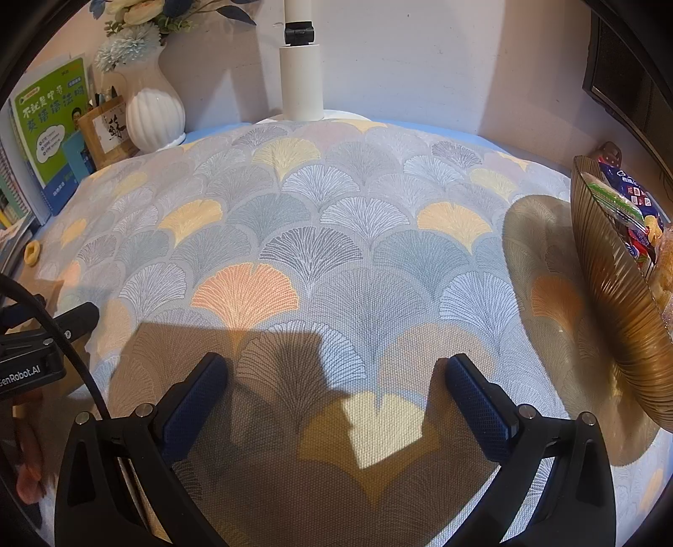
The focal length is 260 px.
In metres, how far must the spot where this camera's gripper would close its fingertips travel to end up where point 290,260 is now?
0.056

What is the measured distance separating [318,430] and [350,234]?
0.358 ft

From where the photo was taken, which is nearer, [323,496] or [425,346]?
[323,496]

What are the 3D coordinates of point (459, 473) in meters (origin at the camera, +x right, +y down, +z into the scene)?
(0.053, 0.080, 0.078)

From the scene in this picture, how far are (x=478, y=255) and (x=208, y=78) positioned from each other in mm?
414

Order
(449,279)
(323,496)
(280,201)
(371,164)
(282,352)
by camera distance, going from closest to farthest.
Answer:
(323,496) → (282,352) → (449,279) → (280,201) → (371,164)

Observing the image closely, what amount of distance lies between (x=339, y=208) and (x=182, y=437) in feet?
0.507

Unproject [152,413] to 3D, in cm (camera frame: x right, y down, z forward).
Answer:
(-5.8, 4.2, 6.1)

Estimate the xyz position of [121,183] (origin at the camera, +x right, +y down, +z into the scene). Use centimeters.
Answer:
(-25.2, -11.8, 21.7)

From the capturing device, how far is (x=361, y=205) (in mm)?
170

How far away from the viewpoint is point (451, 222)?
162mm

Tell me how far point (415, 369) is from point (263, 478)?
8.1 centimetres

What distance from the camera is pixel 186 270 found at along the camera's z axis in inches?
5.55

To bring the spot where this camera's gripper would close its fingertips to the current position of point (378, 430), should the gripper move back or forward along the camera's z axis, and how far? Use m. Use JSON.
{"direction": "back", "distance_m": 0.036}

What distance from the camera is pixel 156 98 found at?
220 mm

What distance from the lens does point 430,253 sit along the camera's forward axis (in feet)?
0.477

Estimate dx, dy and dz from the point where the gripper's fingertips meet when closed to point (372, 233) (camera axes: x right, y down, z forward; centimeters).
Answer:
(2.3, -6.6, 2.6)

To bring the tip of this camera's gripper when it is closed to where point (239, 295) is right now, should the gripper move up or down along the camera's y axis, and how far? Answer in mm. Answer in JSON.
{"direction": "up", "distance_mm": 30}

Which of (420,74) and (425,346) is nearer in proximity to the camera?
(425,346)

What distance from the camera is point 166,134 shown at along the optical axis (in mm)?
266

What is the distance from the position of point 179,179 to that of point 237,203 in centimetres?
8.9

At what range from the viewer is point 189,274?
0.455 ft

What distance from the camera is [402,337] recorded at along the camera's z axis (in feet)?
0.381

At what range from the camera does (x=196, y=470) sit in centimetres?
7.9

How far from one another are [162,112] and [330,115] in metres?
0.232

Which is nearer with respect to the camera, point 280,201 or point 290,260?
point 290,260

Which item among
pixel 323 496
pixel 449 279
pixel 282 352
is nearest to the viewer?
pixel 323 496
